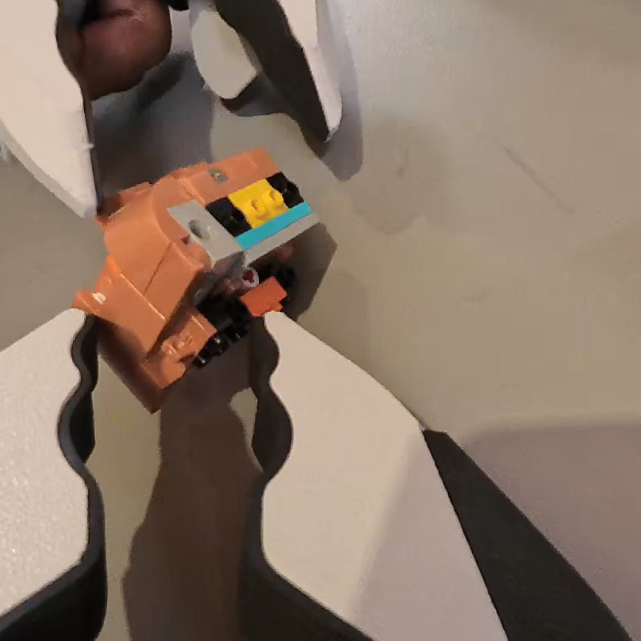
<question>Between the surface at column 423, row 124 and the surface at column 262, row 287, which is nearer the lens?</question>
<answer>surface at column 262, row 287</answer>
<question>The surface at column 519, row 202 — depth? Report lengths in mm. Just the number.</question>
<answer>156</answer>
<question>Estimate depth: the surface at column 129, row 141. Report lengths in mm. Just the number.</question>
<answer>233</answer>
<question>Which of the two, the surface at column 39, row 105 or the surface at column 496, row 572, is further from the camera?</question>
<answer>surface at column 39, row 105</answer>
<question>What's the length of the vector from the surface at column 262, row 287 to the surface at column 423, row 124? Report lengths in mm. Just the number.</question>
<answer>67</answer>
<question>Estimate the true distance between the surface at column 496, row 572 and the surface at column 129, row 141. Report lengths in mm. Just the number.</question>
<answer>210</answer>
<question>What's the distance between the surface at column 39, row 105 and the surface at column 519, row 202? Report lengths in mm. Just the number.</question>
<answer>110</answer>
